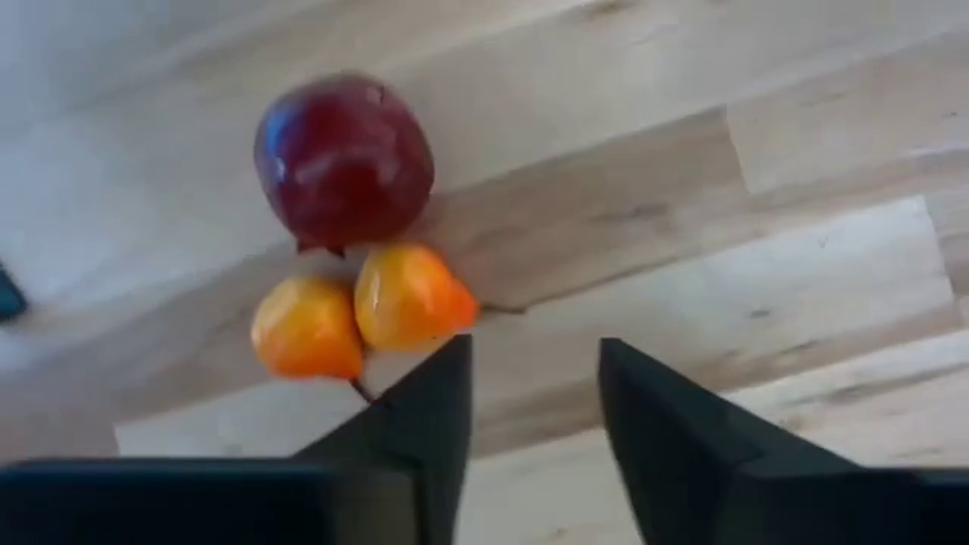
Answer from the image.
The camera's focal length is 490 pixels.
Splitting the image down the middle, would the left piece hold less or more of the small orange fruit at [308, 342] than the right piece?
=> More
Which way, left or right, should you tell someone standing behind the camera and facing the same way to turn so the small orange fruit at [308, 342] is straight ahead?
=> Left
